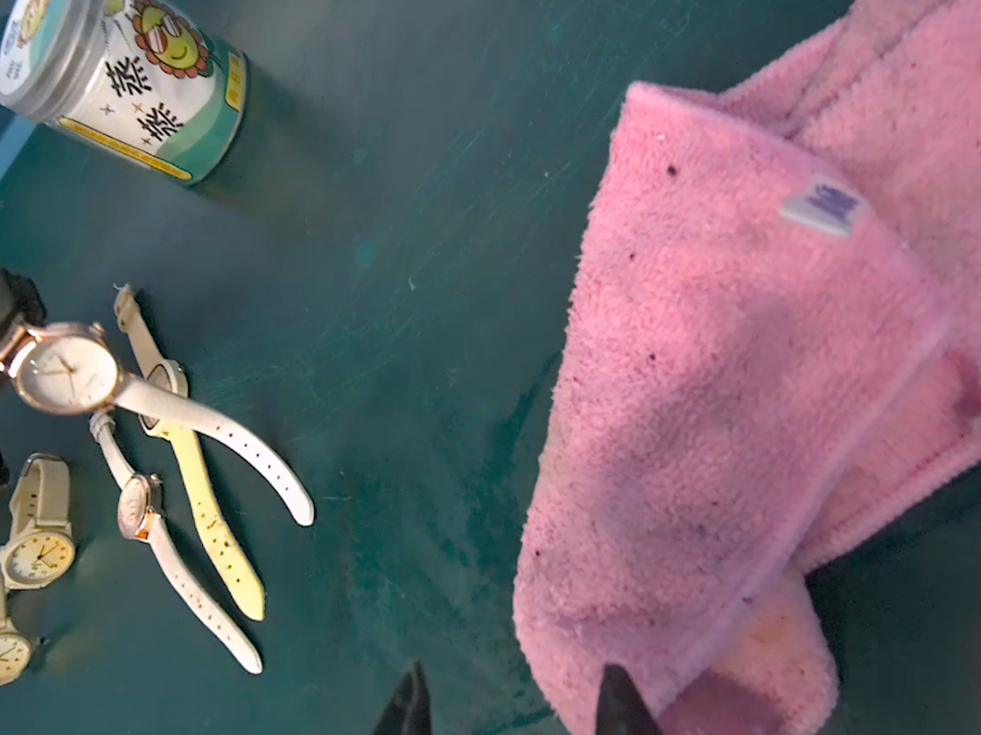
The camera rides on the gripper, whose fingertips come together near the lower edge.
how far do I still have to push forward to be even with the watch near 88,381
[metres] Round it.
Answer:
0.11 m forward.
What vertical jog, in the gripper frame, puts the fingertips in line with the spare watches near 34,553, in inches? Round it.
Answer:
The gripper's vertical error to the spare watches near 34,553, expressed in its own frame, is 5 in down.
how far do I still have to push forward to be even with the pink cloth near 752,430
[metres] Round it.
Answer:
0.05 m forward.
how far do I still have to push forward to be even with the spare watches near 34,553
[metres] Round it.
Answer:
0.19 m forward.
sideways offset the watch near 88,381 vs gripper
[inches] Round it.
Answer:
5 in left to line up with the watch near 88,381.
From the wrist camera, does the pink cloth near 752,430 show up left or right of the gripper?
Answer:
The pink cloth near 752,430? right.
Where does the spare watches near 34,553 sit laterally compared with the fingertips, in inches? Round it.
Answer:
Roughly 10 in left for the spare watches near 34,553.
